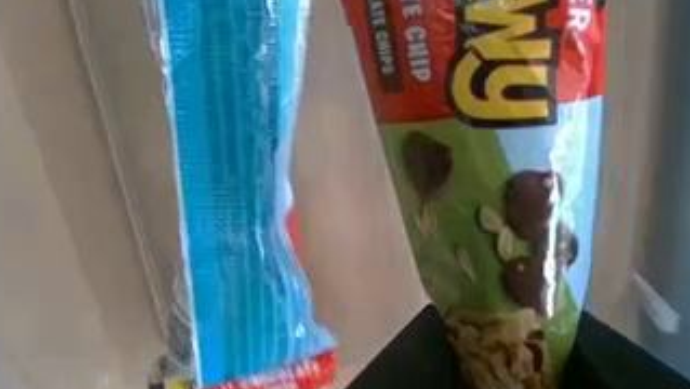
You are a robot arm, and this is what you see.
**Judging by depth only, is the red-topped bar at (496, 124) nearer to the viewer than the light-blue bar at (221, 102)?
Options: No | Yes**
Yes

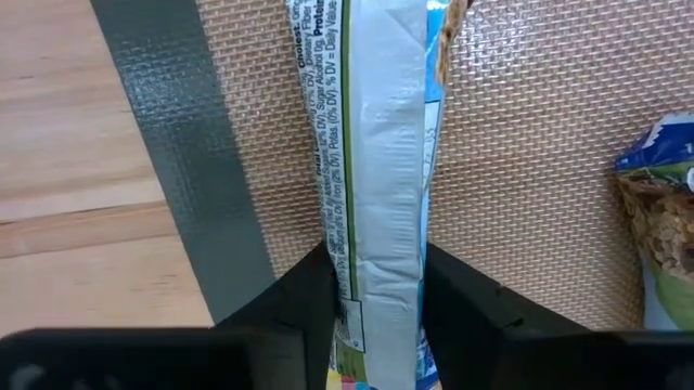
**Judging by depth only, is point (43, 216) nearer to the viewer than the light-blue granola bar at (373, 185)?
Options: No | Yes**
No

